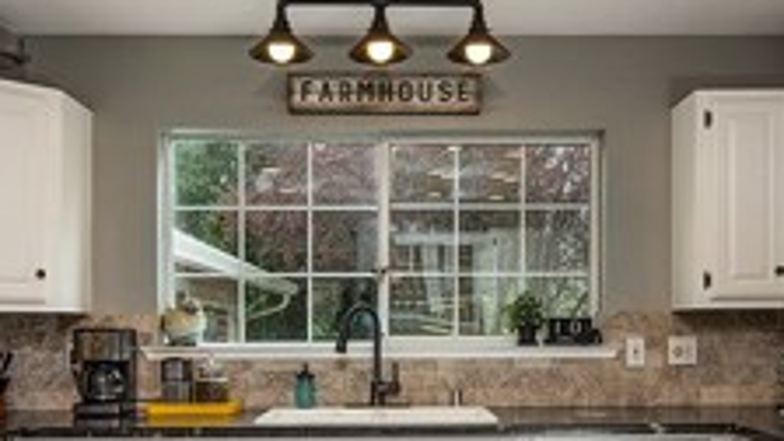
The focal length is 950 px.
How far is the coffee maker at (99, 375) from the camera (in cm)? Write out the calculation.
Endpoints: (105, 323), (105, 426)
Physical size ~ 38.2 cm
Size in the image = 426 - 323 = 103 px
Distance from the camera = focal length * physical size / size in the image = 950 * 38.2 / 103 = 352.3 cm
